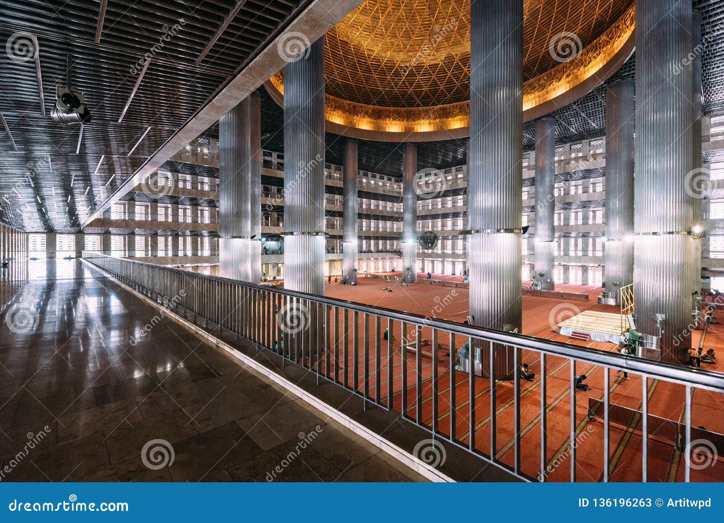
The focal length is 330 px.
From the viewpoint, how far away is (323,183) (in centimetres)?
1020

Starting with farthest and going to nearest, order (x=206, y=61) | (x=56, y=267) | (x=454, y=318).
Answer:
(x=56, y=267)
(x=454, y=318)
(x=206, y=61)

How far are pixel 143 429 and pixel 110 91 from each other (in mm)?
4813

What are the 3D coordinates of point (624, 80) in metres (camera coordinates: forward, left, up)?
(18.64, -14.71, 10.18)

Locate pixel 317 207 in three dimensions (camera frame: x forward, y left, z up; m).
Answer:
(9.96, 1.32, 1.63)

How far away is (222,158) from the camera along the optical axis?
47.9 feet

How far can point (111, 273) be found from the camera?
18.0m

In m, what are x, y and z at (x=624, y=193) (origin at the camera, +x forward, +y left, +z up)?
(18.81, -14.87, 3.84)

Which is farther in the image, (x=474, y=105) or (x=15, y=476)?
(x=474, y=105)

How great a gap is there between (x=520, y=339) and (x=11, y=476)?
3.43 m

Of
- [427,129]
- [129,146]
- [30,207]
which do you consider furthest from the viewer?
[427,129]

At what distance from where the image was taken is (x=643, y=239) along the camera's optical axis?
10195mm

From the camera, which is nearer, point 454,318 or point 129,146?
point 129,146

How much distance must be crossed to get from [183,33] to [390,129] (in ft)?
99.1

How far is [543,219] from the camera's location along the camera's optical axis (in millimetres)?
24953

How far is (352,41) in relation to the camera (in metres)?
22.9

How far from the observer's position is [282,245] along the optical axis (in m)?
39.4

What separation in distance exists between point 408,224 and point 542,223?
12059mm

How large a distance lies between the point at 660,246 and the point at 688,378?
11128 mm

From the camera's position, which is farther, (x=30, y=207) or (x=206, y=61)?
(x=30, y=207)

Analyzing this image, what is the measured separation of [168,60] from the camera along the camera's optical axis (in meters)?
3.97

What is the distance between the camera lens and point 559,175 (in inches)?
1325
